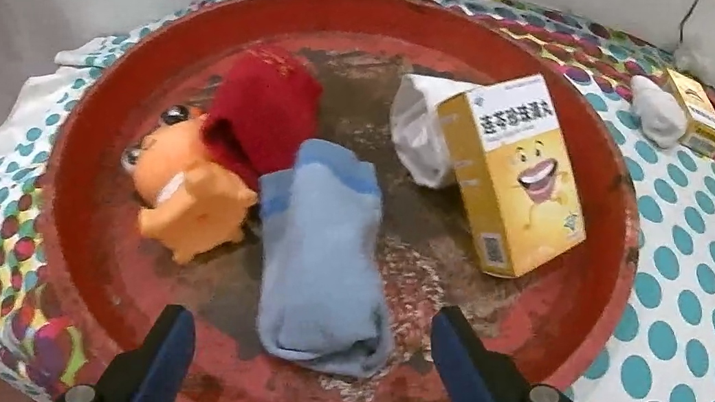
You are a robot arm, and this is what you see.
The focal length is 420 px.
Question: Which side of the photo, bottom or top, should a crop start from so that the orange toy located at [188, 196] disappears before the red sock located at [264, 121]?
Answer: bottom

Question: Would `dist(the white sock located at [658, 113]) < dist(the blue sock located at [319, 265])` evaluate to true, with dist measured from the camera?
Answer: no

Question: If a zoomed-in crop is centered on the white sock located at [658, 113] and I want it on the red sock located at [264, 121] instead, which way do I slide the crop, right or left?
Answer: left

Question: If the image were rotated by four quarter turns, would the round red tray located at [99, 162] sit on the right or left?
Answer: left

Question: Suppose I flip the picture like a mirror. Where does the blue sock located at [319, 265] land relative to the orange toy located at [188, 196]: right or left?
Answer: left

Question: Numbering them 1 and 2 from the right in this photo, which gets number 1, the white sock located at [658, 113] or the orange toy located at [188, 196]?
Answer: the white sock

